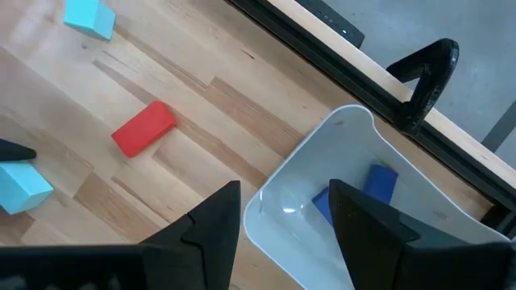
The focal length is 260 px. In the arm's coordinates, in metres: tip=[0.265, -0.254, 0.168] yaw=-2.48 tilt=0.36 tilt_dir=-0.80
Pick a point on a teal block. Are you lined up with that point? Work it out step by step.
Teal block: at (26, 188)
Going straight down, the gripper lands at: (279, 162)
Offset right in the image ≈ -0.256 m
Offset up in the image ≈ -0.026 m
Image right, in the arm's axes = (cos(yaw), sin(yaw)) = (cos(-2.48), sin(-2.48)) = (-0.789, -0.614)
Image up, in the arm's axes = (-sin(yaw), cos(yaw)) = (0.614, -0.789)
Move = offset right × image right + offset up × image up = -0.256 × (-0.789, -0.614) + (-0.026) × (0.614, -0.789) = (0.186, 0.178) m
Goal = tip + move = (0.265, -0.254) + (0.186, 0.178) = (0.451, -0.076) m
Length of the move = √(0.186² + 0.178²) = 0.257 m
Lined up (within 0.02 m)? 0.257 ≥ 0.02, so no
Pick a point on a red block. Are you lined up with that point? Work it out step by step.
Red block: at (153, 122)
Going straight down, the gripper lands at: (279, 162)
Offset right in the image ≈ -0.132 m
Offset up in the image ≈ 0.043 m
Image right, in the arm's axes = (cos(yaw), sin(yaw)) = (cos(-2.48), sin(-2.48)) = (-0.789, -0.614)
Image up, in the arm's axes = (-sin(yaw), cos(yaw)) = (0.614, -0.789)
Move = offset right × image right + offset up × image up = -0.132 × (-0.789, -0.614) + 0.043 × (0.614, -0.789) = (0.131, 0.047) m
Goal = tip + move = (0.265, -0.254) + (0.131, 0.047) = (0.396, -0.207) m
Length of the move = √(0.131² + 0.047²) = 0.139 m
Lined up (within 0.02 m)? 0.139 ≥ 0.02, so no
